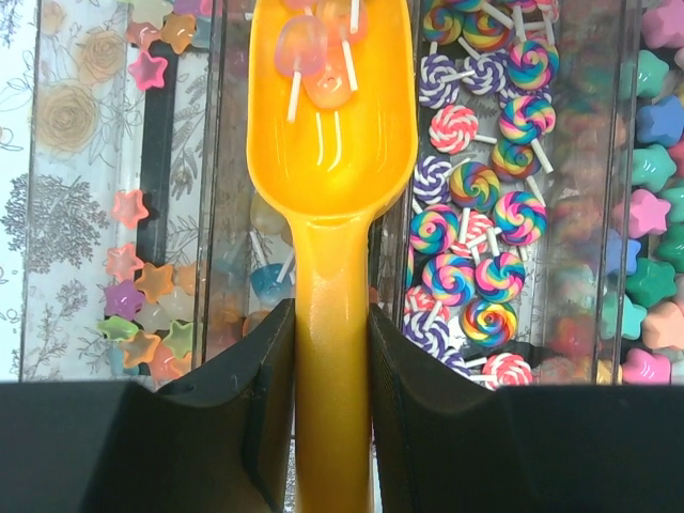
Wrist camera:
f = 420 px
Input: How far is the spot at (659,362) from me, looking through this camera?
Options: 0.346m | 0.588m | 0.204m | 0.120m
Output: 0.204m
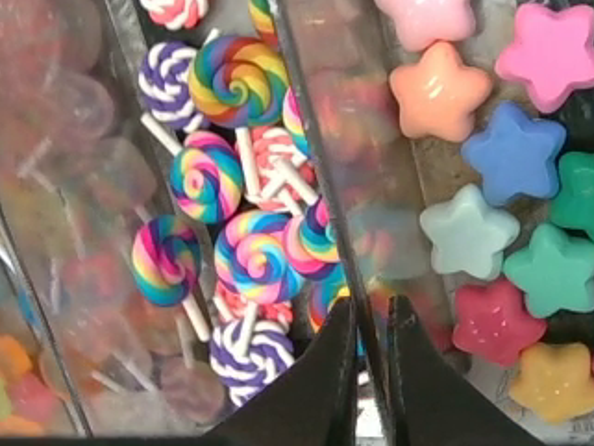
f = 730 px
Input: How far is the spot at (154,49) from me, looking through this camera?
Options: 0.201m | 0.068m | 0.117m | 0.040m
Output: 0.201m
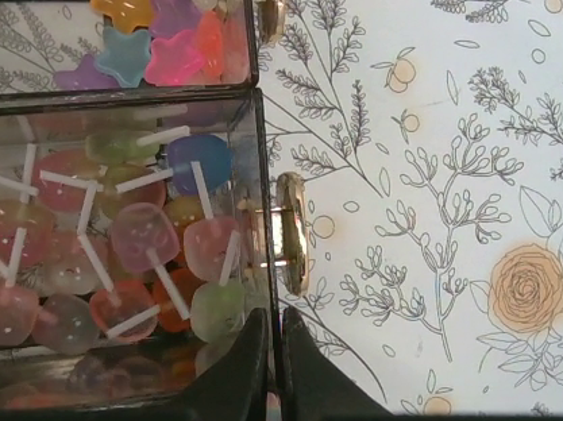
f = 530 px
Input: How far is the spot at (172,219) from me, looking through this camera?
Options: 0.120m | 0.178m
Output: 0.178m
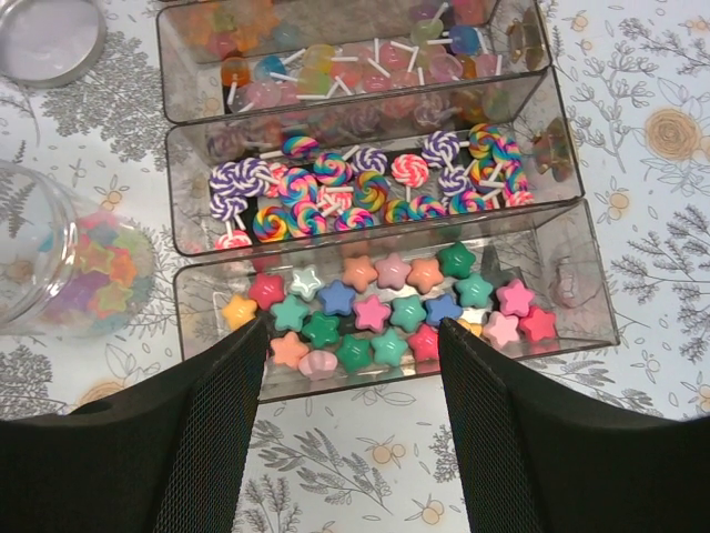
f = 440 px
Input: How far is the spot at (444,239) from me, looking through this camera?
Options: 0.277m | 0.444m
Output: 0.277m
